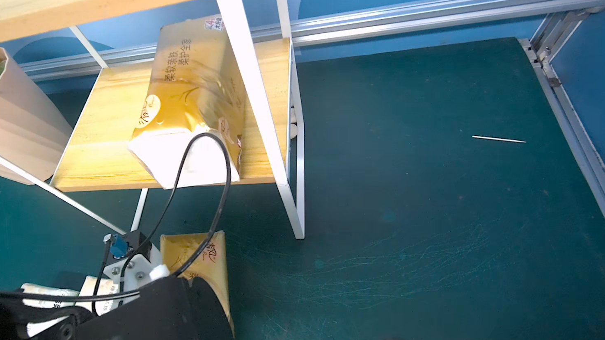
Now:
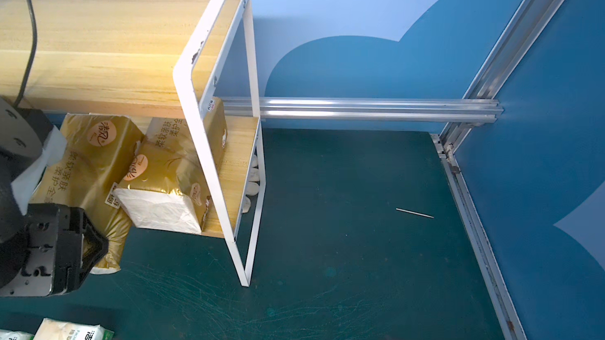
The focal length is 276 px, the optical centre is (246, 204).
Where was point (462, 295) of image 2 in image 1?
[570, 235]
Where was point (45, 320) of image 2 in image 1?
[88, 277]
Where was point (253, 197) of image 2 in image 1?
[293, 140]
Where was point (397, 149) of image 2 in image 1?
[471, 63]
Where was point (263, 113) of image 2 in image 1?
[297, 38]
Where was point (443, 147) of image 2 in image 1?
[536, 54]
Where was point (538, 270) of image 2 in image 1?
out of view
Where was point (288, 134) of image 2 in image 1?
[330, 65]
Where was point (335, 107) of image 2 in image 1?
[388, 17]
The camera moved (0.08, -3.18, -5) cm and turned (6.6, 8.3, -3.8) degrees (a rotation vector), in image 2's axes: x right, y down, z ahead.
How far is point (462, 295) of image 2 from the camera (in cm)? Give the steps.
Match in image 1: (570, 235)
Lens distortion: small
With the camera's turn undone = (570, 235) rotated by (-6.6, -8.3, 3.8) degrees = (491, 279)
Disparity in x = 491 - 462 = 29 px
Pixels from centre = 491 - 246 = 245 px
Depth = (focal length * move right - pixels from centre * move ahead) / disparity = (276 * 0.08 - 245 * (-5)) / 29 = (22.08 - (-1225)) / 29 = 1247.08 / 29 = 43.0 cm
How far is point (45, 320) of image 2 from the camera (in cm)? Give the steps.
Match in image 1: (88, 277)
Lens distortion: small, but non-square pixels can throw off triangulation
Depth by eye ≈ 40.7 cm
